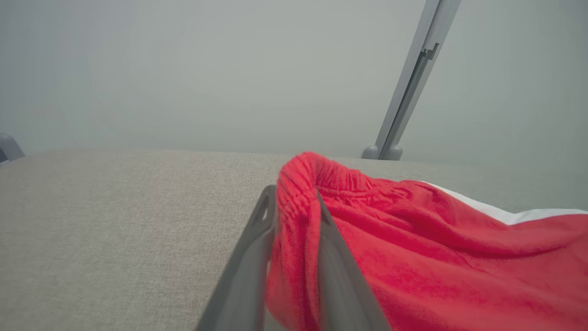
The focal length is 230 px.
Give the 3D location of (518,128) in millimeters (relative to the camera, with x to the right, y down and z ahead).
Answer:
(628, -94, 609)

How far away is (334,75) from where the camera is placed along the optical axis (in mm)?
515

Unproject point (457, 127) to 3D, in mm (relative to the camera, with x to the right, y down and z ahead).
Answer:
(447, -95, 611)

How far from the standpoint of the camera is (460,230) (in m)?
0.202

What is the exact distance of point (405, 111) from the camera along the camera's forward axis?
0.586 meters

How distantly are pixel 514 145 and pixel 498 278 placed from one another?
0.697m

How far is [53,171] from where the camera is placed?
0.834 ft

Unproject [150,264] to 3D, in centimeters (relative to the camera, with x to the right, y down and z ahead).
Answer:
(-10.4, 7.5, 16.4)

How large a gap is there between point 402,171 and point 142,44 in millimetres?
533

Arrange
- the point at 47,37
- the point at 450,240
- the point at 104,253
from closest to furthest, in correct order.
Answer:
the point at 104,253
the point at 450,240
the point at 47,37

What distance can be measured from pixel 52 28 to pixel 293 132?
537 millimetres

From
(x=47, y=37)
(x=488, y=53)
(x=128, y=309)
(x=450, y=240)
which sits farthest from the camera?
(x=488, y=53)

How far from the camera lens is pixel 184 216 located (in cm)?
20.5

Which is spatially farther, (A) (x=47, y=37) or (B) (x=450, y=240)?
(A) (x=47, y=37)

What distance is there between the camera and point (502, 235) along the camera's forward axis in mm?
202

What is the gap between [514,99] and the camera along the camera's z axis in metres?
0.561

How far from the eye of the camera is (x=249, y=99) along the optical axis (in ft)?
1.754

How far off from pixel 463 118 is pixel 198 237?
69.5cm

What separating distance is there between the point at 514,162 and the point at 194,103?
36.73 inches

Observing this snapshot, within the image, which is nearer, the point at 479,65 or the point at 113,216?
the point at 113,216

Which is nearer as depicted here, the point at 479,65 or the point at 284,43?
the point at 284,43

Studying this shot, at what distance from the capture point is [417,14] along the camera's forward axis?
17.84 inches

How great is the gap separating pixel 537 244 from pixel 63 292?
36.9cm
